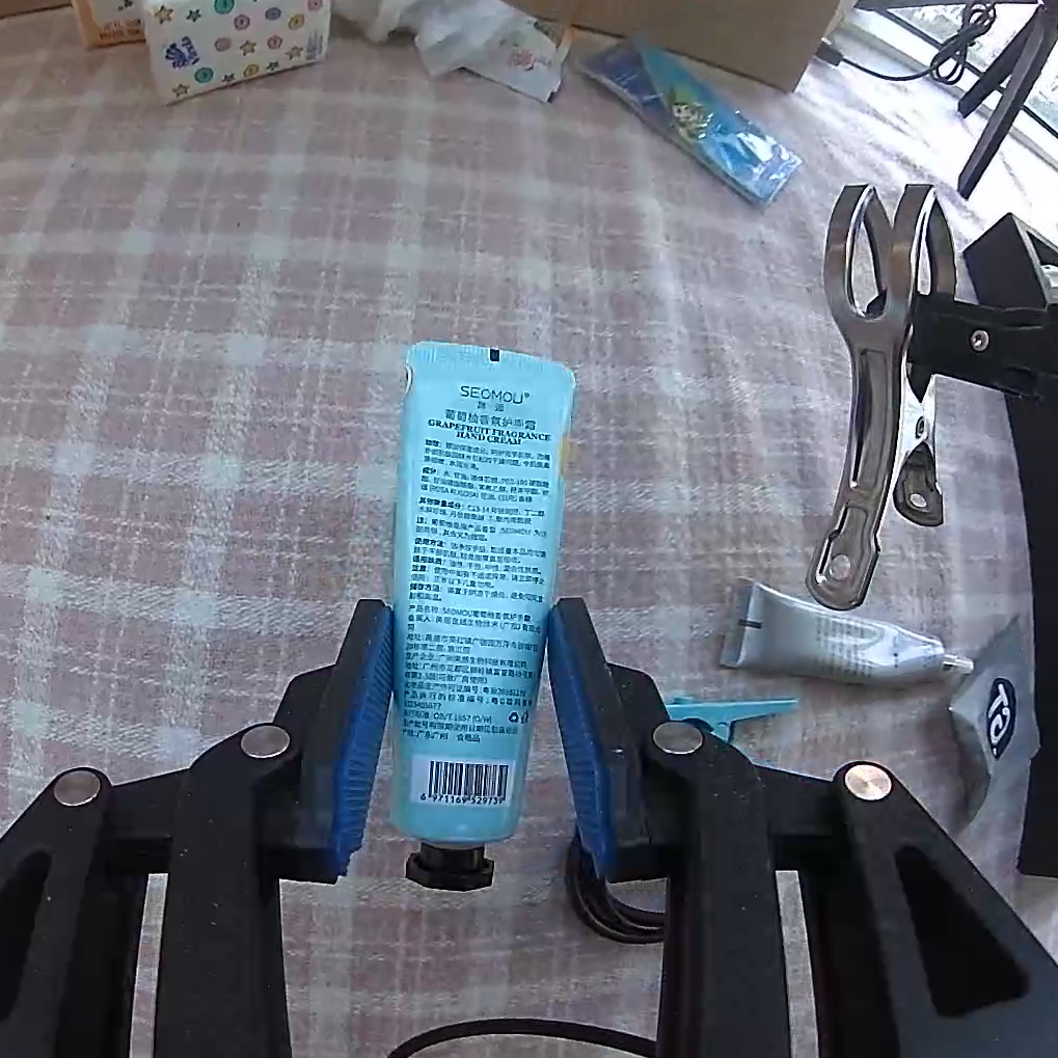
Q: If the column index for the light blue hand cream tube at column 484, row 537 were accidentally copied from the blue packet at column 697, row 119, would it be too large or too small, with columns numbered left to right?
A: too large
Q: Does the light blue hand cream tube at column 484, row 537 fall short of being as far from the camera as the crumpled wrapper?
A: yes
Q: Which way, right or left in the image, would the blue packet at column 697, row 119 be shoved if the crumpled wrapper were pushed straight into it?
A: right
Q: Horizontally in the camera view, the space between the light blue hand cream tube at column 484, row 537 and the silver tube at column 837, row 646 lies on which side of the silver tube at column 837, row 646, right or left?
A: left
